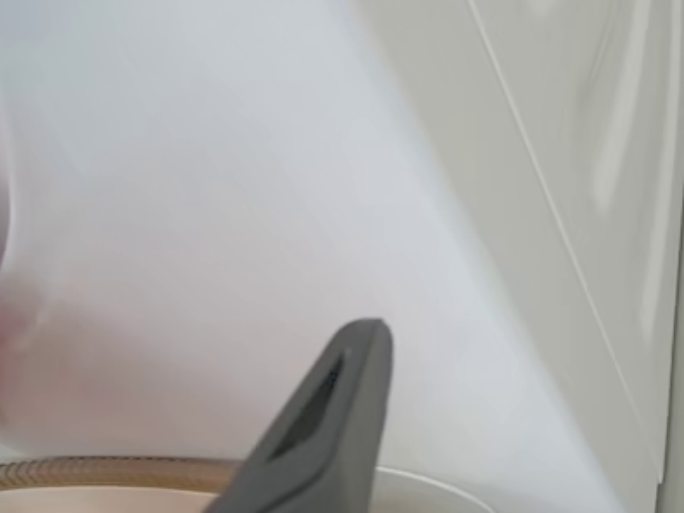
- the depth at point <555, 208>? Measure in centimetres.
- 29.6 cm.
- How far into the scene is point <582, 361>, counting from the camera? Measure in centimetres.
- 31.8 cm.
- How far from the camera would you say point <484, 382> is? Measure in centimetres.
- 29.3 cm.
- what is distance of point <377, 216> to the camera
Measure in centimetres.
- 23.9 cm.
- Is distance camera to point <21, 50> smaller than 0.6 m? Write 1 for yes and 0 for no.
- 1
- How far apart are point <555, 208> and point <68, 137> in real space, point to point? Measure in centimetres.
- 15.5 cm.
